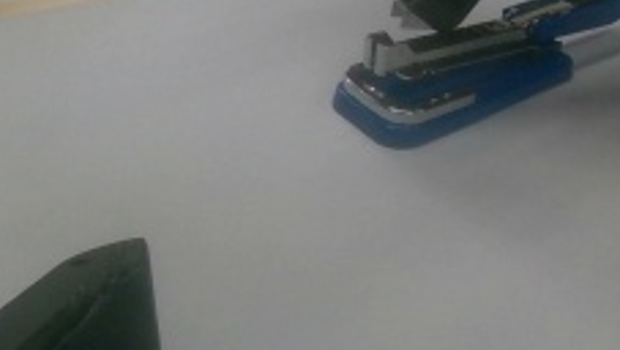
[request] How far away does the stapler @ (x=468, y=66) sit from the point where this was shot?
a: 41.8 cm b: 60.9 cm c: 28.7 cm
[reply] c: 28.7 cm
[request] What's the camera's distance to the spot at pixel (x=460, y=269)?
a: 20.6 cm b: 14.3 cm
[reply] a: 20.6 cm
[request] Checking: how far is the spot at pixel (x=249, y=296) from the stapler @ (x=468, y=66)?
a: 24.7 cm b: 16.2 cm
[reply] b: 16.2 cm
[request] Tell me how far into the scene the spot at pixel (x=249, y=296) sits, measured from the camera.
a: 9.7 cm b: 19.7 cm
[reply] b: 19.7 cm
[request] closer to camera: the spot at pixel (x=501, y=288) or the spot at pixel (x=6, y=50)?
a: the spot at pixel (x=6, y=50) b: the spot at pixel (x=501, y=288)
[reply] b: the spot at pixel (x=501, y=288)
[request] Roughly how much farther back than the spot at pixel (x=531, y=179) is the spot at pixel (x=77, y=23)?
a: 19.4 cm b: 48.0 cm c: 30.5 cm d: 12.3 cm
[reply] d: 12.3 cm
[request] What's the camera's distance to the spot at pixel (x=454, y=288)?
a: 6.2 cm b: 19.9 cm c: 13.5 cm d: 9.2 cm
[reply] b: 19.9 cm
